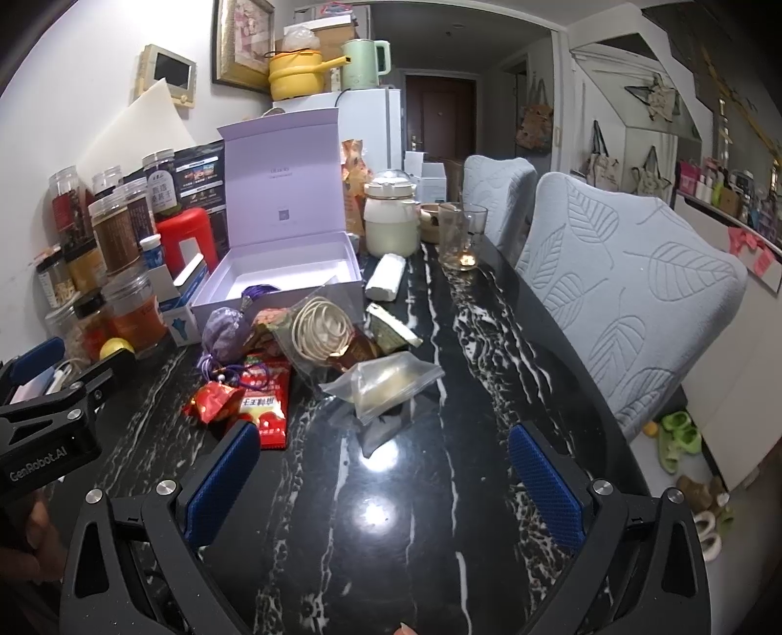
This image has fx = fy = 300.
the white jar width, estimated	9.5 cm
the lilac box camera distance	51.0 cm
